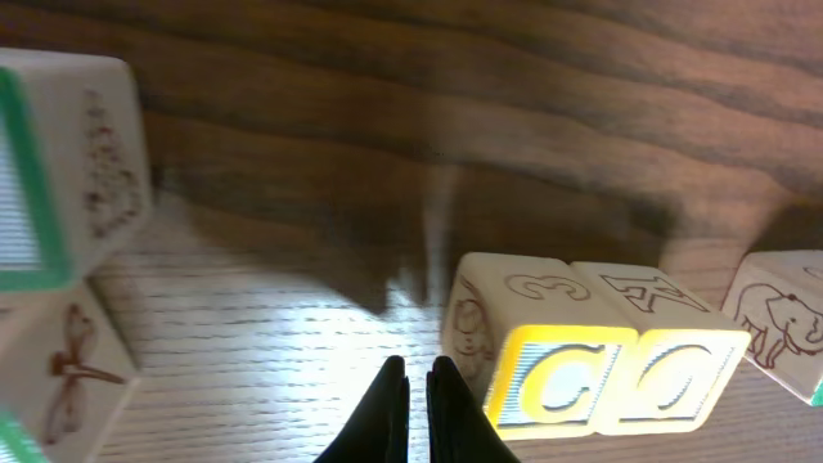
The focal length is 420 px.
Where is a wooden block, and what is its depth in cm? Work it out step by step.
Location: (773, 302)
Opposite edges: (772, 252), (772, 377)
Span in the image = 377 - 252 = 125 px
Actual span ≈ 3.5 cm
Depth = focal length · actual span / span in the image = 420 · 3.5 / 125 = 11.8 cm
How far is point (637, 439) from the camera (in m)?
0.149
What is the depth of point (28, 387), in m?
0.069
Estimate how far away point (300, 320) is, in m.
0.102
